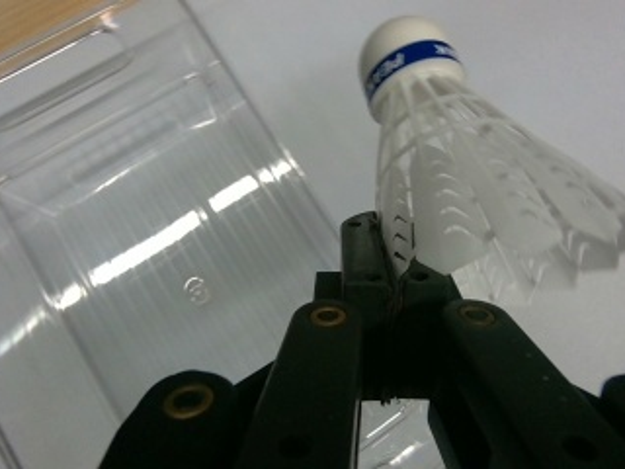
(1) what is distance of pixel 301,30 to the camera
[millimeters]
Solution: I'd estimate 282 millimeters.
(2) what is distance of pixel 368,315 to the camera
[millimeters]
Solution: I'd estimate 83 millimeters.
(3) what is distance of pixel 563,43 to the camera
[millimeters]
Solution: I'd estimate 282 millimeters.
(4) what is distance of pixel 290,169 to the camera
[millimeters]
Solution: I'd estimate 268 millimeters.
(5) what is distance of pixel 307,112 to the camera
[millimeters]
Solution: I'd estimate 273 millimeters.
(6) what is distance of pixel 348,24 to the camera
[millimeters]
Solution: I'd estimate 283 millimeters.
